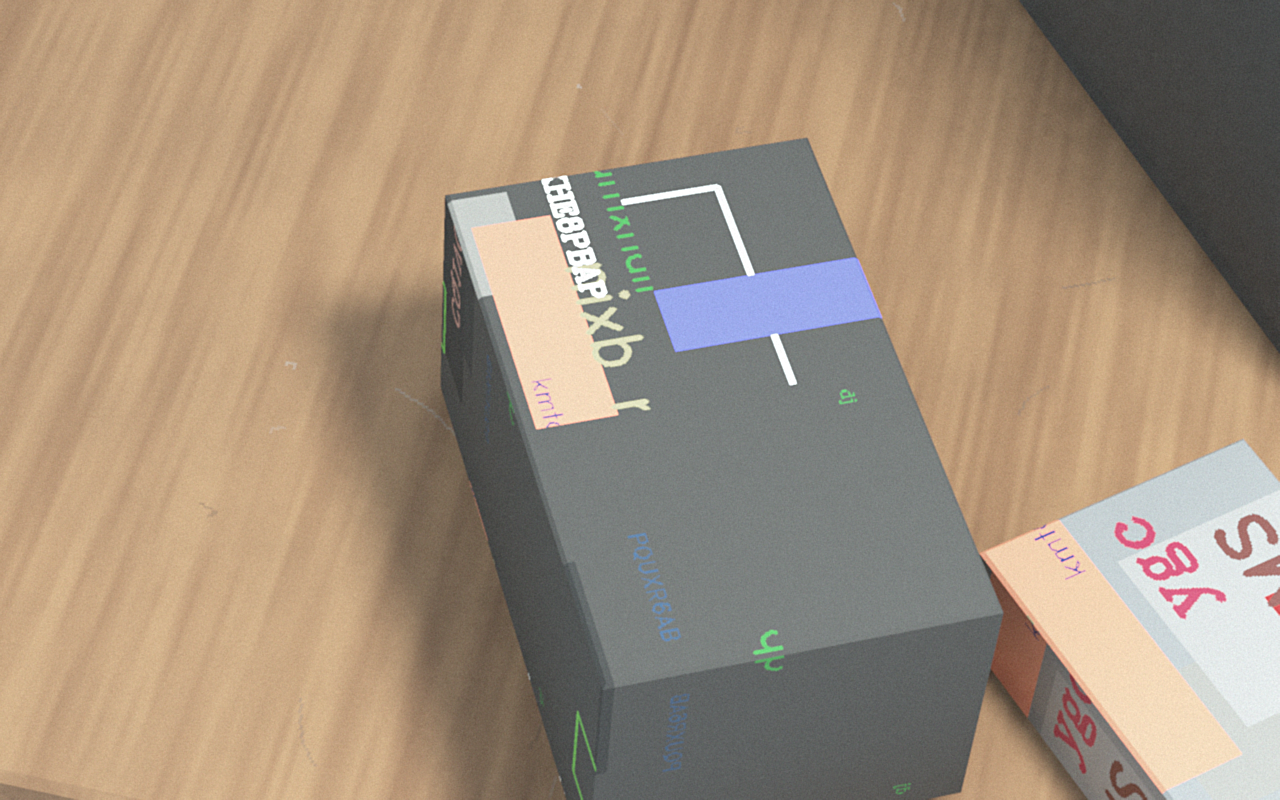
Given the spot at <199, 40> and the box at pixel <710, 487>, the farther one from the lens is the spot at <199, 40>.
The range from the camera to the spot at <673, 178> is 28.9 inches.
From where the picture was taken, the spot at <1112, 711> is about 27.5 inches away.
